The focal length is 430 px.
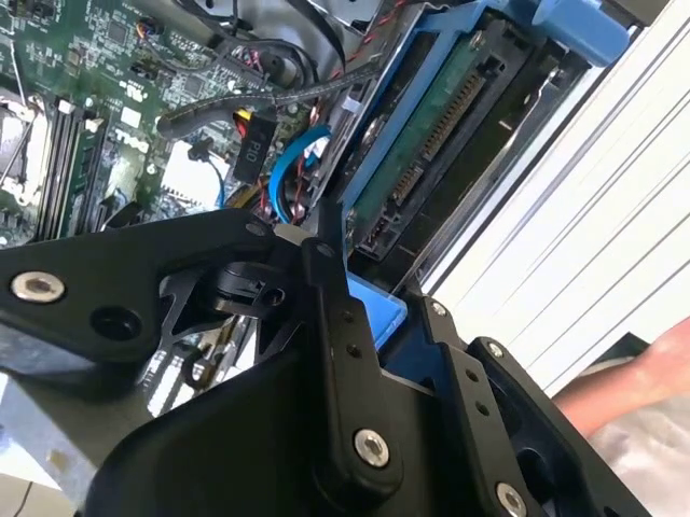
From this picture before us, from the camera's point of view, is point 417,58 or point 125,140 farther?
point 125,140

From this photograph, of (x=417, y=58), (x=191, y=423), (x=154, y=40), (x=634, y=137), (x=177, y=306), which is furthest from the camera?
(x=634, y=137)

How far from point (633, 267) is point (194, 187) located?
0.40 m

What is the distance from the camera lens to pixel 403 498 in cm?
6.8

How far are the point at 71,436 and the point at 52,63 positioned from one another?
13.76 inches

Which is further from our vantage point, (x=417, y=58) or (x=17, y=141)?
(x=17, y=141)

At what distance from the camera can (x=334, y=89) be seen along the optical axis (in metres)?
0.20

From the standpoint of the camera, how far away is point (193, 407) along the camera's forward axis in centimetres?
6.6

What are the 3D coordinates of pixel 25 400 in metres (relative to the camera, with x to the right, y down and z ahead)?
(-0.047, 0.021, 0.062)

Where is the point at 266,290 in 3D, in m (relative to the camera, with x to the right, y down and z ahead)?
(-0.020, 0.009, 0.111)

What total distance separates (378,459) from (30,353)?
0.177ft

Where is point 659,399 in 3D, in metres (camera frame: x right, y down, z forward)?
(0.424, 0.191, 0.567)

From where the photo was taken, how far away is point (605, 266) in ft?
1.27

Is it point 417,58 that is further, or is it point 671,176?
point 671,176

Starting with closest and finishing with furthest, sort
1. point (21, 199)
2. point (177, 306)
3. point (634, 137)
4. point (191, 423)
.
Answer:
point (191, 423) < point (177, 306) < point (634, 137) < point (21, 199)

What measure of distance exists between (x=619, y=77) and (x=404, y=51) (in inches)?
8.73

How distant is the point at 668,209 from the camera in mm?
357

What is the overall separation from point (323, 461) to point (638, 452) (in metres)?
0.71

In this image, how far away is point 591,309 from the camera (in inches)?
16.31

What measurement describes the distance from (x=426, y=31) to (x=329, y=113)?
0.372 ft

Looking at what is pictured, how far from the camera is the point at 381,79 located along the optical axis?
19.1 cm

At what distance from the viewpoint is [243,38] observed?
0.29 m

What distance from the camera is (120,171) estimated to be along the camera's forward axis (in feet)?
1.15
